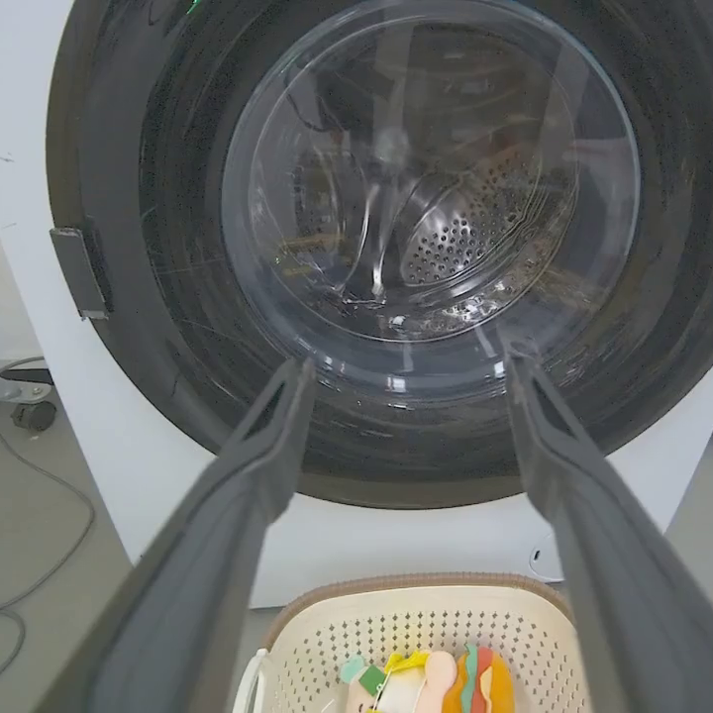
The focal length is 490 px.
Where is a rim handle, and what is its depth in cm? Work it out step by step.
Pixel: (77, 271)
Opposite edges: (64, 228), (94, 321)
Size in the image = √((94 - 64)² + (321 - 228)²) = 98 px
Real size ≈ 6.2 cm
Depth = focal length · real size / size in the image = 490 · 6.2 / 98 = 31.0 cm
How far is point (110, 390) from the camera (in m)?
0.394
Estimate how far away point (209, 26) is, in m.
0.262
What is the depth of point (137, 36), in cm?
25.6
